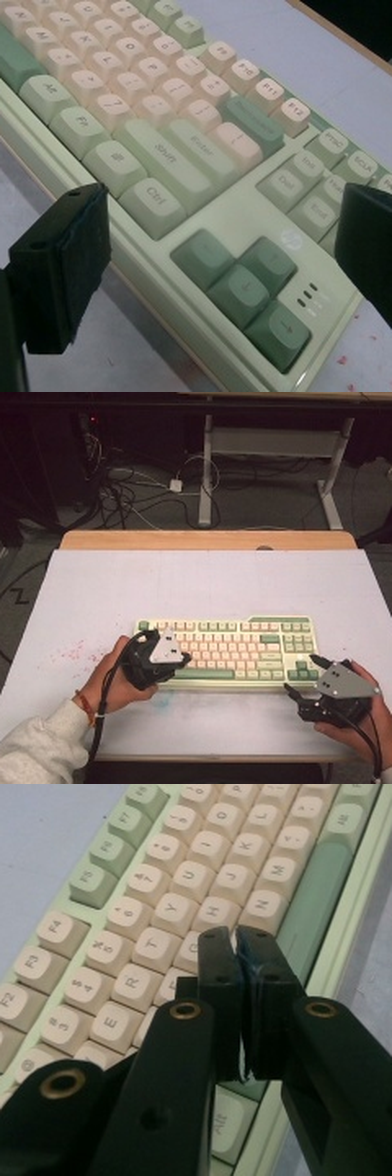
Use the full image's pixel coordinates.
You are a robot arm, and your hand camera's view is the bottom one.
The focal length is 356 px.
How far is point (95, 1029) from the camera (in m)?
0.142
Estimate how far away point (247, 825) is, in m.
0.171
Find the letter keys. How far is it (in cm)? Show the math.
Pixel: (195, 907)
Edge pixels: (166, 930), (182, 896)
Span in pixels = √((182 - 166)² + (930 - 896)²) = 38 px
Real span ≈ 1.7 cm
Distance from the camera = focal length × real span / span in pixels = 356 × 1.7 / 38 = 15.9 cm
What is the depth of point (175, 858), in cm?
16.8
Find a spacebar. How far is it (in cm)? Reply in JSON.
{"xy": [312, 899], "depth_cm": 14.9}
